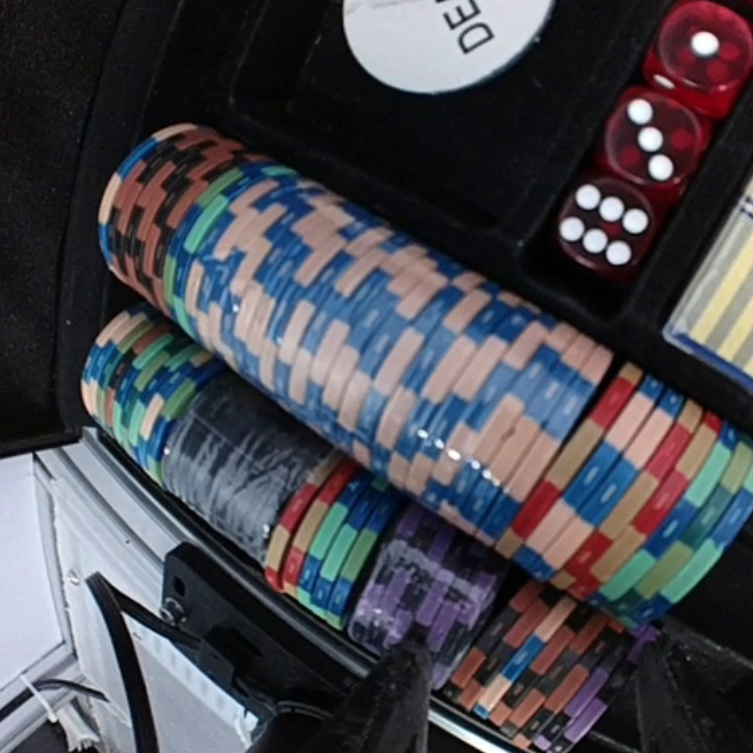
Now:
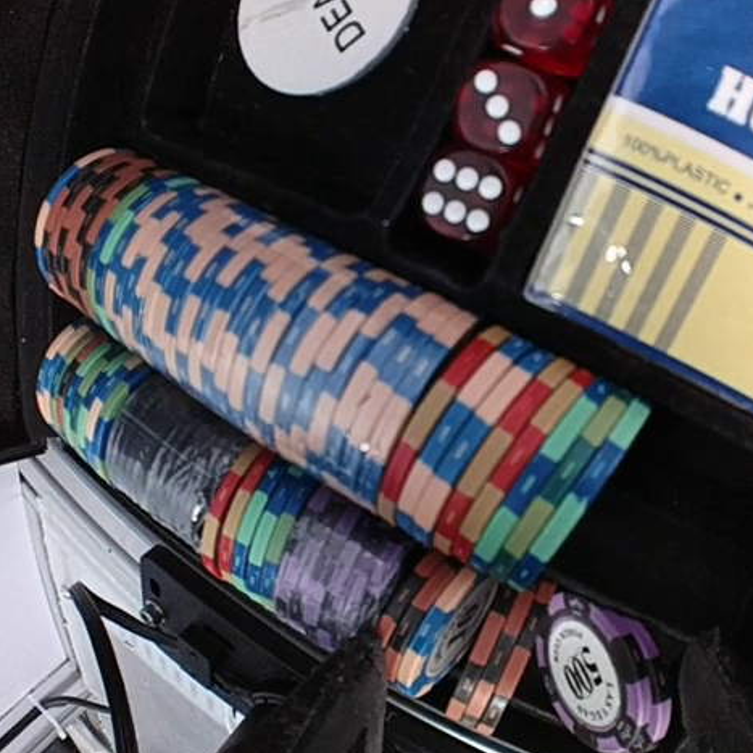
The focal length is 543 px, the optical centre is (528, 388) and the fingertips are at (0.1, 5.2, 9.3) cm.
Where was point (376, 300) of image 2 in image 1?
[516, 327]
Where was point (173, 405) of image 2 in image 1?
[244, 407]
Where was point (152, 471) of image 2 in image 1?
[220, 478]
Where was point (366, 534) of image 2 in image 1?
[459, 562]
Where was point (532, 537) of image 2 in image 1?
[667, 579]
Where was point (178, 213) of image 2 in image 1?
[282, 206]
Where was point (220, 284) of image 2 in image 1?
[338, 292]
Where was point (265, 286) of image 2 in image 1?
[392, 300]
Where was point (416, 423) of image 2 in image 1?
[562, 462]
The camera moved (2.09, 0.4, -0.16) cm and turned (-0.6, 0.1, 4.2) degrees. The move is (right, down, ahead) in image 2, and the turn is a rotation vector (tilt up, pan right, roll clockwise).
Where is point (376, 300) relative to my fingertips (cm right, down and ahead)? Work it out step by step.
In image 1: (516, 327)
Lens distortion: small
With the camera's turn undone = (516, 327) rotated by (0.6, -0.1, -4.2) degrees = (510, 322)
Parallax in x = 510 - 376 = 134 px
Pixels from centre = 510 - 528 = -18 px
Depth = (focal length * move right - pixels from centre * move ahead) / parallax = (543 * 2.09 - (-18) * (-0.16)) / 134 = (1134.87 - 2.88) / 134 = 1131.99 / 134 = 8.4 cm
Right of the camera = (x - centre x) * depth / focal length = (376 - 528) * 8.4 / 543 = -2.4 cm
Down from the camera = (y - centre y) * depth / focal length = (300 - 388) * 8.4 / 543 = -1.4 cm
From the fingertips = (right, down, depth) - fingertips = (-2.4, -1.4, 8.4) - (0.1, 5.2, 9.3) = (-2.5, -6.6, -0.9) cm
Is that point where the fingertips would close? no
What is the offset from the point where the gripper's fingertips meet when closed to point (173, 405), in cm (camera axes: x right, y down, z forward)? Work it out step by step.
In image 1: (244, 407)
Lens distortion: too large to triangulate
Depth by eye: about 10.2 cm
Right of the camera: about -7.8 cm
Down from the camera: about 0.4 cm
From the fingertips = (right, down, depth) - fingertips = (-7.8, 0.4, 10.2) - (0.1, 5.2, 9.3) = (-7.9, -4.8, 0.9) cm
Is that point where the fingertips would close? no
